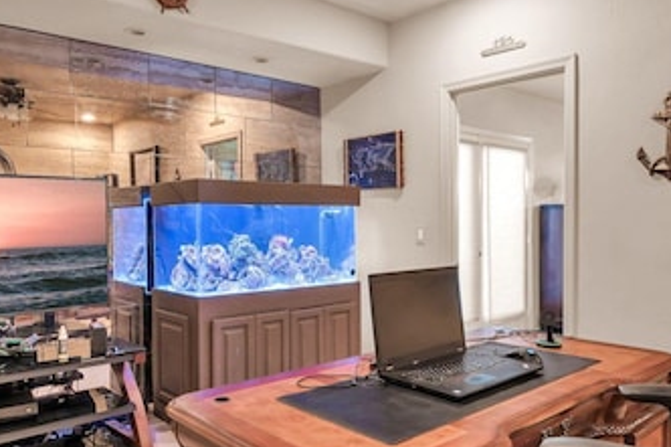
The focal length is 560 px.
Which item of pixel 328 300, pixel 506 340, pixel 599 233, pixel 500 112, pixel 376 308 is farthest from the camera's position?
pixel 500 112

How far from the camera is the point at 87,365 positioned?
9.12 ft

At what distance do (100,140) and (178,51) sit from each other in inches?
30.4

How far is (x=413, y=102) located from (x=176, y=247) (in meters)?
1.93

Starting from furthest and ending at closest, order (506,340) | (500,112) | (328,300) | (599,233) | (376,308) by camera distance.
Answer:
(500,112) → (328,300) → (599,233) → (506,340) → (376,308)

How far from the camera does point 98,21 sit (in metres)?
3.06

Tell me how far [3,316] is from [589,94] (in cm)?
322

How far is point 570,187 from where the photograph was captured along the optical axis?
3126 mm

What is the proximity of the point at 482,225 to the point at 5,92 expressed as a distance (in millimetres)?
4175

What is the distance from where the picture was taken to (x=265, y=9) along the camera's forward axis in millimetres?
3393

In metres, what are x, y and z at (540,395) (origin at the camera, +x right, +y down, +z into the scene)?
(0.56, 0.47, 1.54)

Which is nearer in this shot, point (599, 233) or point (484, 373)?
point (484, 373)

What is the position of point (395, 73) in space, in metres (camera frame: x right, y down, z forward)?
(0.44, -1.11, 4.08)

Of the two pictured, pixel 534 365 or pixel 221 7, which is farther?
pixel 221 7

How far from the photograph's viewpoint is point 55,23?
3070mm

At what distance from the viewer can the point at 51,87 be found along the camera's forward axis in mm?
3281

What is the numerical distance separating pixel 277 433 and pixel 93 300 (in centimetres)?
203

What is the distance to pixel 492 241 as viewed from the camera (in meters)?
5.69

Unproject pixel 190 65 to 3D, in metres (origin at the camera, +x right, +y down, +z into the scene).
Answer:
(-1.01, -1.11, 3.88)

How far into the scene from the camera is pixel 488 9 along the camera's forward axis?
137 inches

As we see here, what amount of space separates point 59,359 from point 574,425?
231cm

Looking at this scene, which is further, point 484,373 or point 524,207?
point 524,207

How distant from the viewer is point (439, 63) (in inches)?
149
